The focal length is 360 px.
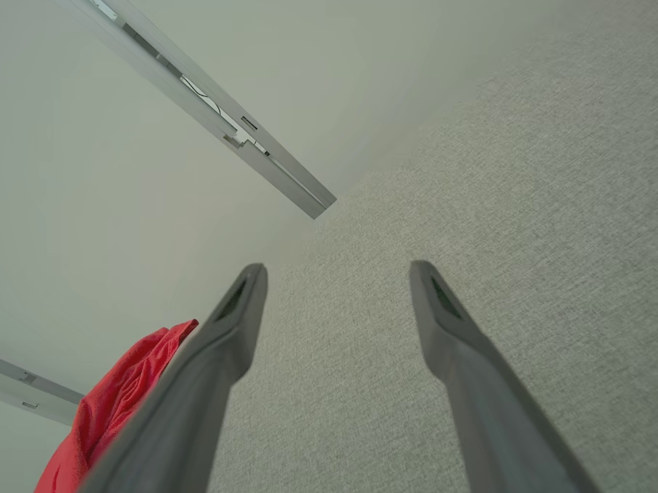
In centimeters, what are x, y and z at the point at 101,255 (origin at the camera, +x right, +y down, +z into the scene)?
(-54.1, 2.1, 83.5)

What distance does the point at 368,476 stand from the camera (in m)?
0.20

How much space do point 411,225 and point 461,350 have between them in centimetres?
23.8

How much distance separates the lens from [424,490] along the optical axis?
0.18 meters

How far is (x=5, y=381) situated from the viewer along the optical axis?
981 mm

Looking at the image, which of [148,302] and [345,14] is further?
[148,302]

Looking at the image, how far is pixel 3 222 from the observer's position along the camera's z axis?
770mm

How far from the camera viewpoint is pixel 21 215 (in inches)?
30.07

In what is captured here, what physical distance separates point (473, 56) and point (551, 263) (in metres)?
0.59

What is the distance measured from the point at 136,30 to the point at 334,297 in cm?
60.1

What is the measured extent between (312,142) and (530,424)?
0.71m

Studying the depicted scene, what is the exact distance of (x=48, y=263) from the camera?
836 millimetres

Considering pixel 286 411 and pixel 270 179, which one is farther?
pixel 270 179

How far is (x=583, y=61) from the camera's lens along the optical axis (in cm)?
28.3

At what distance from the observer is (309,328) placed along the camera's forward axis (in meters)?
0.32

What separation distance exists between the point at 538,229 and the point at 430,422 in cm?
13.1

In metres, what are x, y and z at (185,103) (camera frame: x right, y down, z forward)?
(-0.270, -0.270, 0.666)

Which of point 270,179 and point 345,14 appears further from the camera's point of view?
point 270,179

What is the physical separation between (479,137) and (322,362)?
23.7 centimetres

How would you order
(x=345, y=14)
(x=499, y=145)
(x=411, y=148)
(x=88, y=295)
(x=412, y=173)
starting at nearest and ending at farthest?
(x=499, y=145) → (x=412, y=173) → (x=411, y=148) → (x=345, y=14) → (x=88, y=295)

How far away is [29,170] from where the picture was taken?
711 mm

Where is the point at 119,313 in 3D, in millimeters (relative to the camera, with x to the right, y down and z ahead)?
(-556, 180, 938)

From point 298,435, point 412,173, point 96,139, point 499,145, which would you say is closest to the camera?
point 298,435
